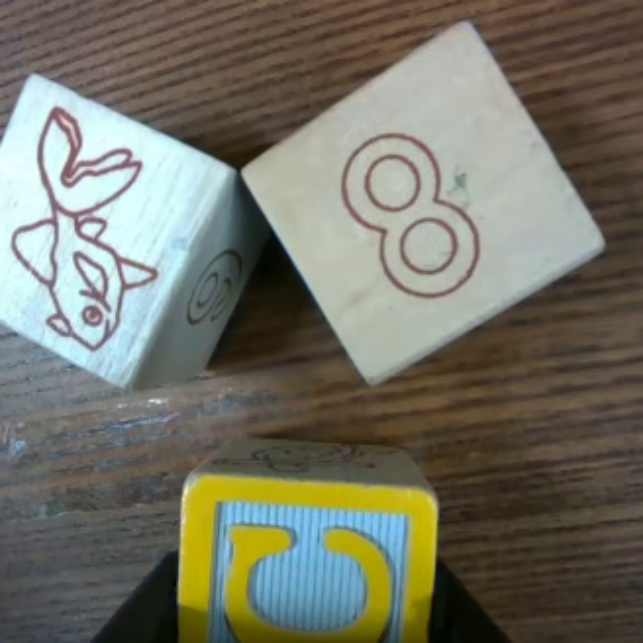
If a tracker's offset is estimated x minus true x (rightward positive), and it put the estimate on the yellow-faced cube near (x=306, y=542) when the truth was the line drawing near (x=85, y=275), is the offset negative or positive? Format: JSON -> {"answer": "positive"}
Scanning upward from the bottom edge of the image, which of the yellow-faced cube near (x=306, y=542) or the line drawing do you hit last? Format: JSON -> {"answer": "the line drawing"}
